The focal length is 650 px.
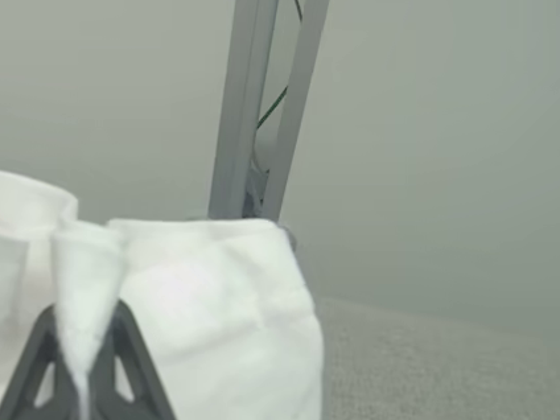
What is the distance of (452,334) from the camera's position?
0.392 m

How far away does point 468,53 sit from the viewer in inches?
23.00

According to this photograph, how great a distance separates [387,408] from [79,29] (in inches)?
16.76

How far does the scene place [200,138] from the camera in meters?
0.632

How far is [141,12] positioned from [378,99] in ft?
0.702

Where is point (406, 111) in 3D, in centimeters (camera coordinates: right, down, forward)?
(9.9, -8.1, 61.3)

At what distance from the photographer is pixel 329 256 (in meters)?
0.697

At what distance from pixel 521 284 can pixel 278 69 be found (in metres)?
0.304

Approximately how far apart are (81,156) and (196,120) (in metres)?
0.123

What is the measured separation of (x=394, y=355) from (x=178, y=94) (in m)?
0.340

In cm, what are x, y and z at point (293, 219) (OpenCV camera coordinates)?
(1.1, 1.0, 67.5)

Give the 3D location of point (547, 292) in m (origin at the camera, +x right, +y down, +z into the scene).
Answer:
(0.236, 0.078, 0.692)

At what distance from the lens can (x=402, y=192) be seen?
0.652 metres

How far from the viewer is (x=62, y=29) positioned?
1.897ft

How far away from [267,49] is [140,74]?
0.113m

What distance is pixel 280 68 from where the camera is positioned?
0.602m

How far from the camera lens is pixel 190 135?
24.82 inches

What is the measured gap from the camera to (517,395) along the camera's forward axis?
0.354 meters
